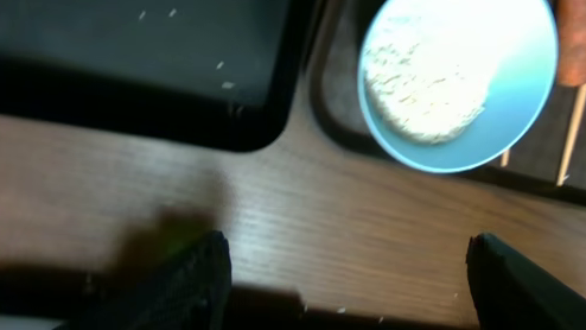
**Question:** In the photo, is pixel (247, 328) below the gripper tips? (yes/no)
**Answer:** yes

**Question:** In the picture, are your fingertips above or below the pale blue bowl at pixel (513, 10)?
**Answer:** below

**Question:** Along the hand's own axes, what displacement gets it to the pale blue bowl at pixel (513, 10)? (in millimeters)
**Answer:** 97 millimeters right, 30 millimeters up, 159 millimeters forward

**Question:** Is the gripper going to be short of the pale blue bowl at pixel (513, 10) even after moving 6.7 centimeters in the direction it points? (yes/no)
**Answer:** yes

